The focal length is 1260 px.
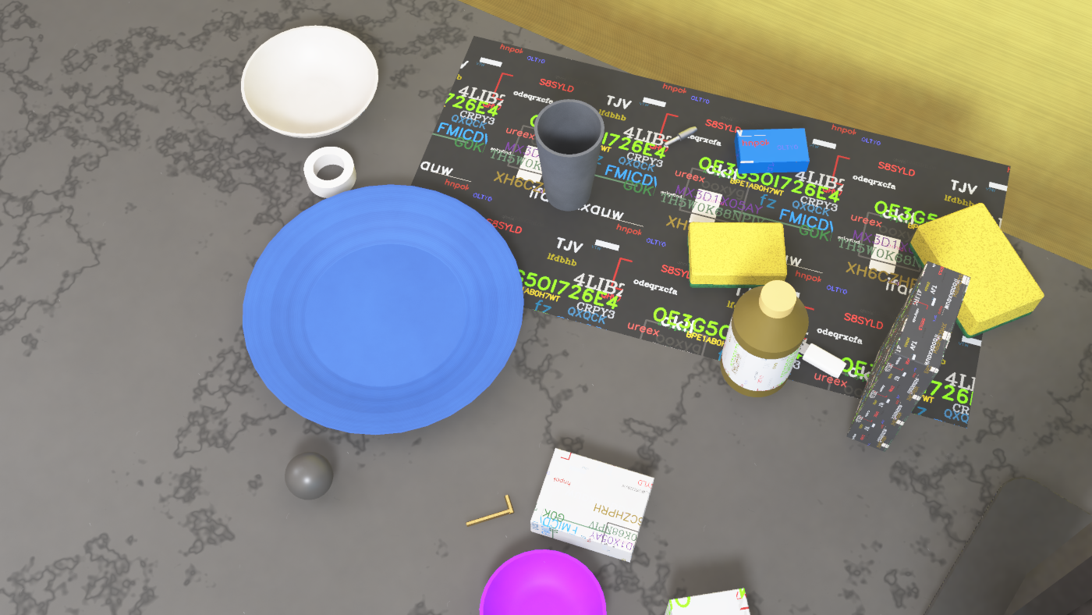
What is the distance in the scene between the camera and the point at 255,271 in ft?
3.98

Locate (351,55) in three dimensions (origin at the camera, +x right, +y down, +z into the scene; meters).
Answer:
(-0.207, -0.267, 1.337)

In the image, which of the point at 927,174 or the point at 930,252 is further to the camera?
the point at 927,174

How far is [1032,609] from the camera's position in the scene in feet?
3.30

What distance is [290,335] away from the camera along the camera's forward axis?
1200mm

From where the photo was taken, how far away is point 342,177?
127.0cm

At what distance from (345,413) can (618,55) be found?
0.97m

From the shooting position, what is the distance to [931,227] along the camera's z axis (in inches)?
47.91

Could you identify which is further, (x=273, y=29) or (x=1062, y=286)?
(x=273, y=29)

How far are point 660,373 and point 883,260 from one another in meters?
0.26

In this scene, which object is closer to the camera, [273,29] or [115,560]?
[115,560]

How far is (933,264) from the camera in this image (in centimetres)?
103.4

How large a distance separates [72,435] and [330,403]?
0.24 m

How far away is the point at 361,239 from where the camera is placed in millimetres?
1250

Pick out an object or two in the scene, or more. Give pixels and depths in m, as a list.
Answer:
- plate [383, 309]: 1.218 m
- sponge [735, 254]: 1.216 m

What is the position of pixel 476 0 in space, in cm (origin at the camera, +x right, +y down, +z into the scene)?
(-11.2, -49.1, 200.9)

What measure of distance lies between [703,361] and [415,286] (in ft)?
0.95

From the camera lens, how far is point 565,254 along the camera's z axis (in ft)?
4.10
